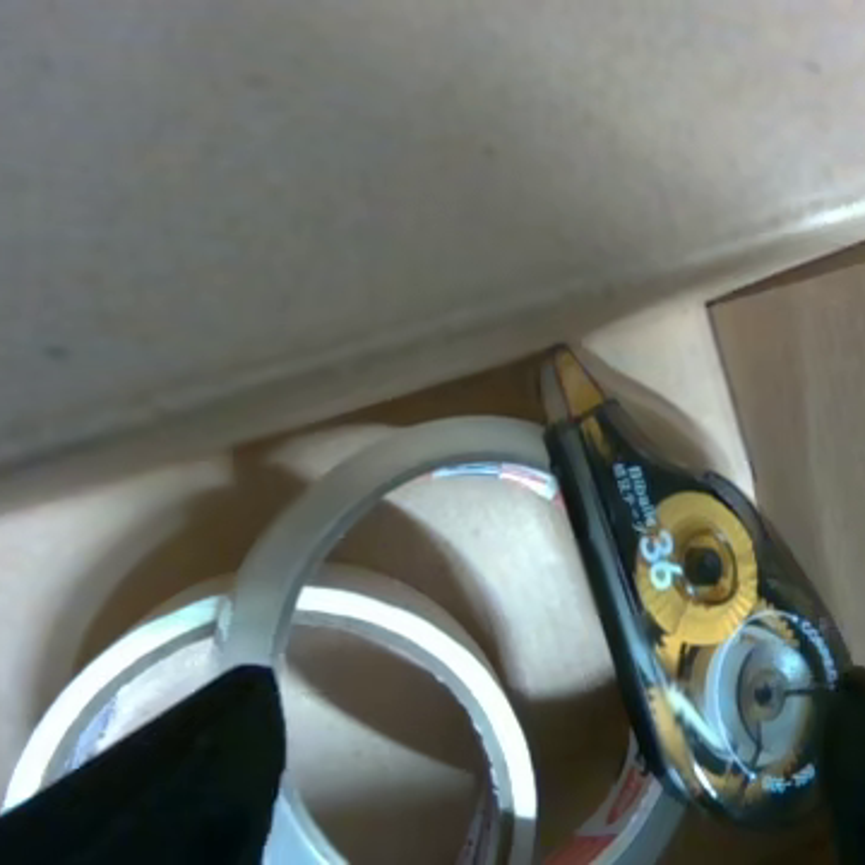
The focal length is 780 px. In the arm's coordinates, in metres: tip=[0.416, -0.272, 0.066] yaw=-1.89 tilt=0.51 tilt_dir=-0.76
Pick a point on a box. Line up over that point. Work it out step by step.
Box: pixel (426, 217)
Going straight down, the gripper lands at: (461, 592)
Gap right in the picture ≈ -0.016 m
Gap up in the picture ≈ 0.053 m
Picture right, in the arm's axes = (cos(yaw), sin(yaw)) = (cos(-1.89), sin(-1.89)) = (-0.314, -0.949)
Picture up, in the arm's axes = (-sin(yaw), cos(yaw)) = (0.949, -0.314)
Move = gap right * picture right + gap up * picture up = -0.016 * (-0.314, -0.949) + 0.053 * (0.949, -0.314) = (0.055, -0.001) m
Goal = tip + move = (0.416, -0.272) + (0.055, -0.001) = (0.471, -0.273) m
Length of the move = sqrt(0.055^2 + (-0.001)^2) = 0.055 m
Lined up before moving (within 0.02 m)? 0.055 >= 0.02, so no
